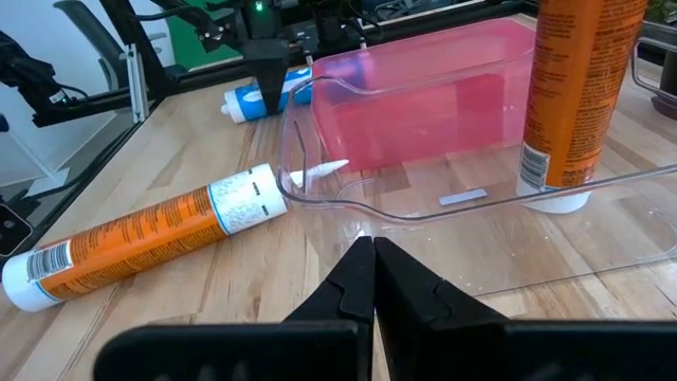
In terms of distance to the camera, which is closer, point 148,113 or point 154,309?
point 154,309

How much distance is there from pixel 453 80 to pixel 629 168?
0.521ft

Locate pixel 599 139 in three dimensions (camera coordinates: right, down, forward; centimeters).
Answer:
(15.7, -3.2, 20.8)

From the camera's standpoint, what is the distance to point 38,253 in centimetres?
26.3

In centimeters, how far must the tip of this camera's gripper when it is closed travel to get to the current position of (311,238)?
18.0

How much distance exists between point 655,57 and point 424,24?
1.376ft

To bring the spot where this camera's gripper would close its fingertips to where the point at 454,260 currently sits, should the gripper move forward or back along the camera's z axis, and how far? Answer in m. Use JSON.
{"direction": "forward", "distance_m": 0.129}

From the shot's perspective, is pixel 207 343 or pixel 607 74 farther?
pixel 607 74

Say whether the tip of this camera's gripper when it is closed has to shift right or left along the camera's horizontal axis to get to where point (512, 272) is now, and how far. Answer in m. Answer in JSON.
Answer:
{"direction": "right", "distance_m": 0.100}

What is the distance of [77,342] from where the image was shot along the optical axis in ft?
0.817

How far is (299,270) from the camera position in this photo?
261 millimetres

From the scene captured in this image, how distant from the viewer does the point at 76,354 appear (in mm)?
241

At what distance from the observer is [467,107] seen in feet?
1.006

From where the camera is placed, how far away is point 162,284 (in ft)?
0.917

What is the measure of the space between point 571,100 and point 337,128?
7.03 inches

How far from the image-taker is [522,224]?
0.826 ft

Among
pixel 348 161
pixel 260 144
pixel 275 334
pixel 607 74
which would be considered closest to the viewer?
pixel 275 334

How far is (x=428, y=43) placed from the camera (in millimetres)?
442

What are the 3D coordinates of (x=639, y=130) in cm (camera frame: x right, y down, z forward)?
(27.0, -5.6, 30.8)

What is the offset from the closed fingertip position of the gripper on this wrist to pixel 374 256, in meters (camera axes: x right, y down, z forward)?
(-0.002, -0.002, -0.020)

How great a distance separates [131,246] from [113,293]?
49mm

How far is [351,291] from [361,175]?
0.275 meters

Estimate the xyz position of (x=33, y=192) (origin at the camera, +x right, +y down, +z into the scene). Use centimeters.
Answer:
(-36.3, 0.0, 39.8)

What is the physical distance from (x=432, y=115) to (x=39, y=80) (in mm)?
785

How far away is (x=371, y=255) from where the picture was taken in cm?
8.9

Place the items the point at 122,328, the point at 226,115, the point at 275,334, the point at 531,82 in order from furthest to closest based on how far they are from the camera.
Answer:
the point at 226,115 → the point at 122,328 → the point at 531,82 → the point at 275,334

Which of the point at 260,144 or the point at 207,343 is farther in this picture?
the point at 260,144
